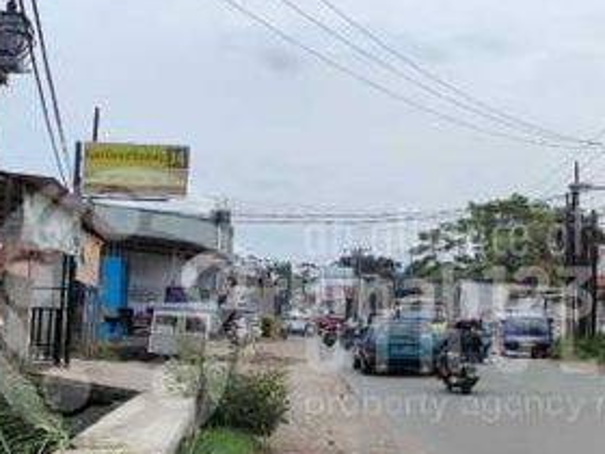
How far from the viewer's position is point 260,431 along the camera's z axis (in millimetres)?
13528

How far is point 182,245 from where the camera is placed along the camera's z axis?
44.5 m

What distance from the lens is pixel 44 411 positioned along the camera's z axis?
10395mm

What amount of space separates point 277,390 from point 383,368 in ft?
49.7

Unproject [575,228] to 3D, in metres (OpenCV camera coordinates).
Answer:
(12.66, 0.04, 52.32)

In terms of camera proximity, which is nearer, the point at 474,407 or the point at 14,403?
the point at 14,403

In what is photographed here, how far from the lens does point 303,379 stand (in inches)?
1074

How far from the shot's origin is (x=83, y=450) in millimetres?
7701

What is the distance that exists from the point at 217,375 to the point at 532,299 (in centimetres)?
4200

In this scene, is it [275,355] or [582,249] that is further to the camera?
[582,249]

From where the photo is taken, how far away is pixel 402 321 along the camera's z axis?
91.9 ft

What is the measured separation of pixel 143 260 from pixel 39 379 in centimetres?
3061

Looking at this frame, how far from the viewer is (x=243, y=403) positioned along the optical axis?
13.5 m

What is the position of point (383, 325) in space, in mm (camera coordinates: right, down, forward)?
(2001, 2425, 28024)

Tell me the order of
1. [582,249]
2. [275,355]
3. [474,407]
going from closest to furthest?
[474,407] → [275,355] → [582,249]

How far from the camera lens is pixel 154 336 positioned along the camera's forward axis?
3002cm

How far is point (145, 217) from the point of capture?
50.0 m

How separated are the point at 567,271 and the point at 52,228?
1308 inches

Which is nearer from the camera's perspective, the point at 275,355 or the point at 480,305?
the point at 275,355

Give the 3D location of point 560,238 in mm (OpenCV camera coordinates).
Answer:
(13317, 606, 58267)

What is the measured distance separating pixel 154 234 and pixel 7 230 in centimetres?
2183

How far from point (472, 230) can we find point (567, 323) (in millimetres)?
20432

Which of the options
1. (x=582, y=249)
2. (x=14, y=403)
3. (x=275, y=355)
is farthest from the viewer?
(x=582, y=249)
